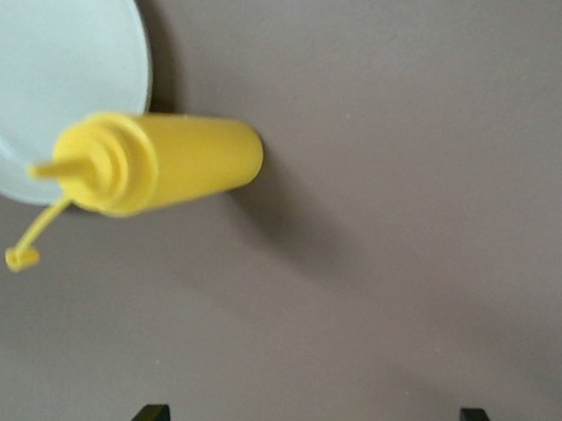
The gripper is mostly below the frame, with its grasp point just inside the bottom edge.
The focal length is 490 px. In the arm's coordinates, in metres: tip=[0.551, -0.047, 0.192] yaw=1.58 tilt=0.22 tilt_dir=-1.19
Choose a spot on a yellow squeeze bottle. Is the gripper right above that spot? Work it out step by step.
Yellow squeeze bottle: at (122, 165)
Going straight down, the gripper lands at: (388, 272)
Offset right in the picture ~ -0.096 m
Offset up in the picture ~ 0.083 m
Picture right, in the arm's axes = (cos(yaw), sin(yaw)) = (cos(1.58), sin(1.58)) = (-0.009, 1.000)
Picture up, in the arm's axes = (-sin(yaw), cos(yaw)) = (-1.000, -0.009)
Move = offset right * picture right + offset up * picture up = -0.096 * (-0.009, 1.000) + 0.083 * (-1.000, -0.009) = (-0.082, -0.097) m
New position = tip + move = (0.551, -0.047) + (-0.082, -0.097) = (0.469, -0.144) m
Length of the move = sqrt((-0.082)**2 + (-0.097)**2) = 0.127 m
Lined up (within 0.02 m)? 0.127 >= 0.02, so no
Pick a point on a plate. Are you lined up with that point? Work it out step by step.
Plate: at (46, 42)
Going straight down, the gripper lands at: (388, 272)
Offset right in the picture ~ -0.253 m
Offset up in the picture ~ 0.167 m
Picture right, in the arm's axes = (cos(yaw), sin(yaw)) = (cos(1.58), sin(1.58)) = (-0.009, 1.000)
Picture up, in the arm's axes = (-sin(yaw), cos(yaw)) = (-1.000, -0.009)
Move = offset right * picture right + offset up * picture up = -0.253 * (-0.009, 1.000) + 0.167 * (-1.000, -0.009) = (-0.165, -0.255) m
New position = tip + move = (0.551, -0.047) + (-0.165, -0.255) = (0.386, -0.302) m
Length of the move = sqrt((-0.165)**2 + (-0.255)**2) = 0.304 m
Lined up (within 0.02 m)? 0.304 >= 0.02, so no
